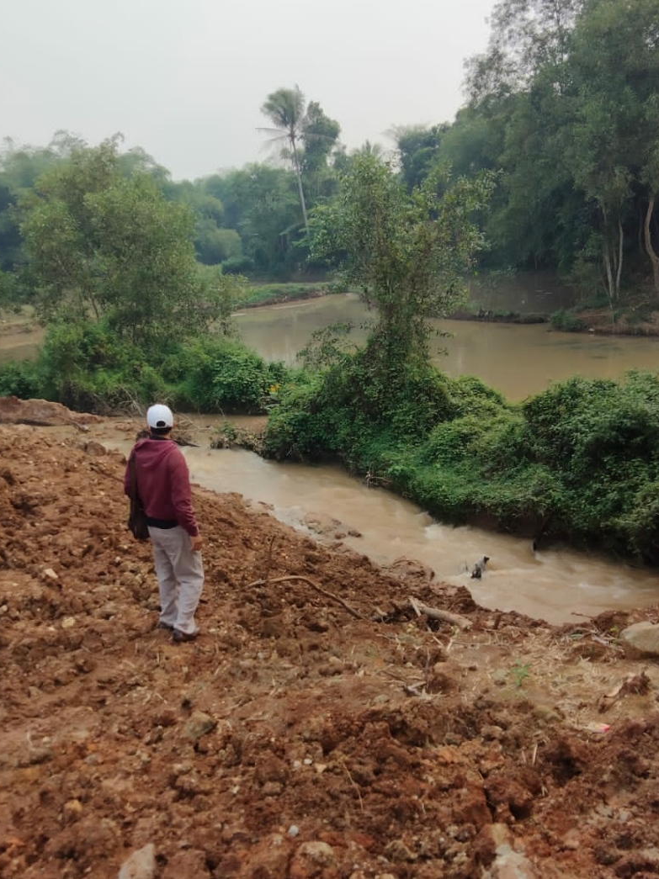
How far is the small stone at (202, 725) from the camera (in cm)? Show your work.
Endpoints: (209, 714), (189, 740)
Actual span ≈ 16.6 cm
Span in pixels = √((209 − 189)² + (740 − 714)²) = 33 px
Focal length ≈ 690 px
Distance from the camera = focal length × actual span ÷ span in pixels = 690 × 16.6 ÷ 33 = 347.1 cm
